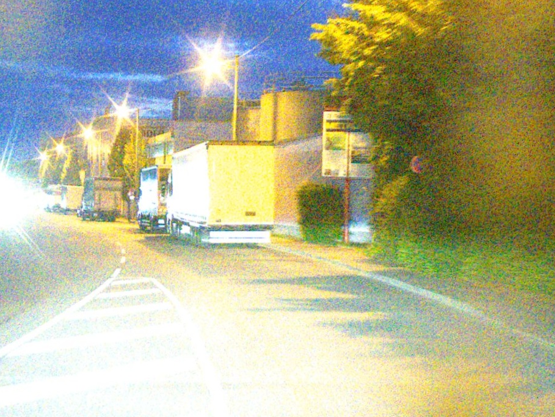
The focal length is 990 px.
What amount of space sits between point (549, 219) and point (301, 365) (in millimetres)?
10196

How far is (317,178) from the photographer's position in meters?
43.6

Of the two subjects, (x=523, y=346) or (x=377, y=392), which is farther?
(x=523, y=346)

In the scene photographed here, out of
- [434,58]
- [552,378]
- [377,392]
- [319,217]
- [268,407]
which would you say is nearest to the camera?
[268,407]

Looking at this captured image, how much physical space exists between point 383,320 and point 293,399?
6.39 meters

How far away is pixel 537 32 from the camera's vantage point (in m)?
14.3

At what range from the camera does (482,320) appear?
14.8 meters

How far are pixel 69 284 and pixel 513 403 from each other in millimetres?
13335

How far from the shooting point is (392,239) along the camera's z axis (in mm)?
29983

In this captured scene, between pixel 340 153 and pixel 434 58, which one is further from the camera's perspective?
pixel 340 153

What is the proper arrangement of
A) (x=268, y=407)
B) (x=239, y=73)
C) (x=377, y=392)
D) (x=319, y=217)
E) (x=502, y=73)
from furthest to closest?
(x=239, y=73) > (x=319, y=217) > (x=502, y=73) > (x=377, y=392) > (x=268, y=407)

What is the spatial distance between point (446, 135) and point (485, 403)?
12877 millimetres

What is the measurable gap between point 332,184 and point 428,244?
63.0 ft

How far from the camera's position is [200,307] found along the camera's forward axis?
15576 mm

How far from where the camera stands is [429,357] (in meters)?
10.9

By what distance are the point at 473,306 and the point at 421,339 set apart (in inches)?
151

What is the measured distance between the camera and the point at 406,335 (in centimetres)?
1273

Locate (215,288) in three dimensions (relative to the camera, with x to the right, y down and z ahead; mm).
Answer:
(-1228, 1492, 19306)

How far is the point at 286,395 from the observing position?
8296 millimetres

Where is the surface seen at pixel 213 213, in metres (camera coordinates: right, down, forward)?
(-2.45, 0.17, 37.56)

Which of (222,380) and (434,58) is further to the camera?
(434,58)

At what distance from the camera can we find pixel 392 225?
97.2ft

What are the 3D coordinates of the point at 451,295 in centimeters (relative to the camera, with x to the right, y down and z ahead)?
(298, 143, 1723)
